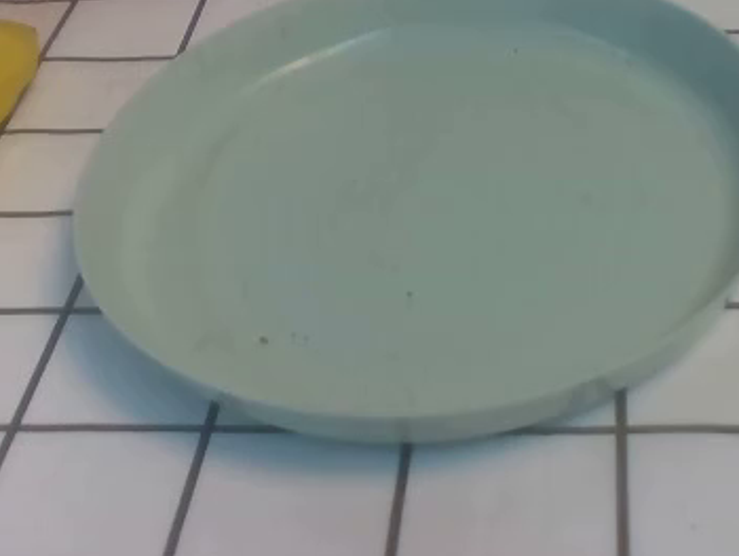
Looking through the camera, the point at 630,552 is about 0.27 metres away.
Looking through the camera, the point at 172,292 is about 0.34 metres away.
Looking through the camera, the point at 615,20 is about 0.39 metres away.
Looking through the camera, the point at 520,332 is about 0.31 metres away.
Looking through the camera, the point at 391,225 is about 0.35 metres away.
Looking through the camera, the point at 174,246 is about 0.36 metres away.
